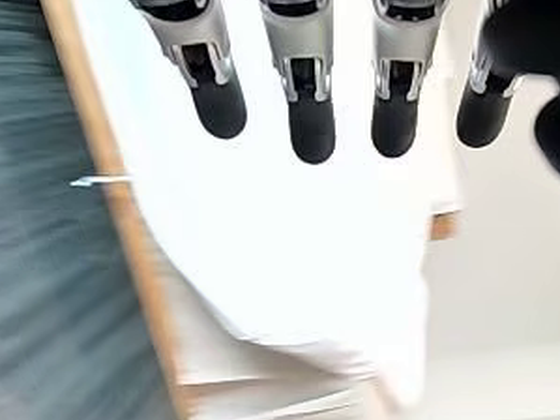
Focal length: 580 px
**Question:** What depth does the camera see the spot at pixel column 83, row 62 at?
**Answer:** Approximately 75.2 cm.

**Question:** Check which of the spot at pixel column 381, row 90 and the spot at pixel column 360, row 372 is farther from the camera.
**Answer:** The spot at pixel column 360, row 372.

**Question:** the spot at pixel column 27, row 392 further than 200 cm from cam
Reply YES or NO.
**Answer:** NO.

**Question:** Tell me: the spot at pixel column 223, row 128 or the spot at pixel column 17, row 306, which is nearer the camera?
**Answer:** The spot at pixel column 223, row 128.

